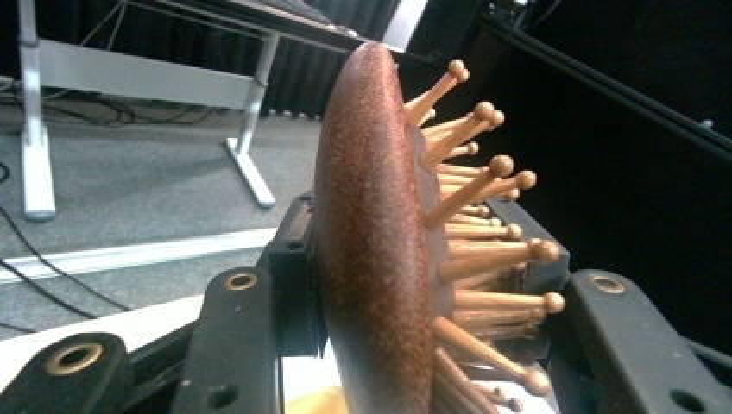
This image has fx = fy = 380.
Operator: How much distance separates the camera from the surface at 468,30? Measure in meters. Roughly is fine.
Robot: 1.23 meters
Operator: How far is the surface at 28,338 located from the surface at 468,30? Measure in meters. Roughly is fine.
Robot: 1.31 meters
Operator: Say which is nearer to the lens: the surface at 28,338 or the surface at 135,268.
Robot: the surface at 28,338
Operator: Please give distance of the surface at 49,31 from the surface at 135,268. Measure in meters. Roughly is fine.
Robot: 1.06 meters
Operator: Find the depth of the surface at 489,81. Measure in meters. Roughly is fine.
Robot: 1.29 meters
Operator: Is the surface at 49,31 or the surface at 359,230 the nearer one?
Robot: the surface at 359,230
